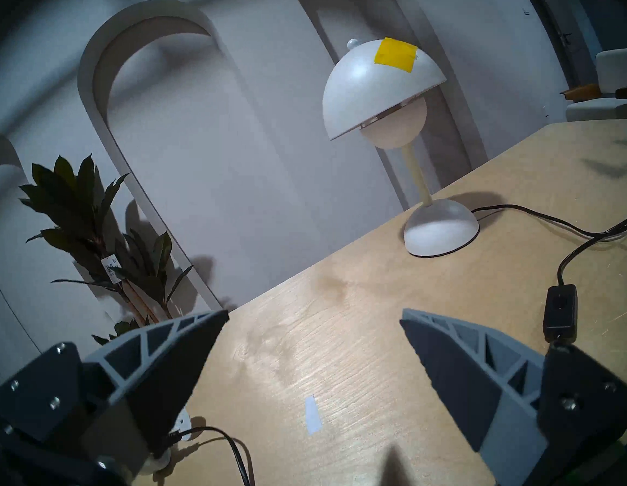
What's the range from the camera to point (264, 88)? 152 cm, roughly.
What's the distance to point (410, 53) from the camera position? Its depth is about 28 cm.
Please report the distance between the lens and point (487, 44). Around 179 cm.
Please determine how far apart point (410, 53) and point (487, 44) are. Roughly 245 cm in a straight line.
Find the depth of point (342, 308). It's about 40 cm away.
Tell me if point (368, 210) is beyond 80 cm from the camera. Yes
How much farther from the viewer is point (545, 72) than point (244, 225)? Something like 28 cm.
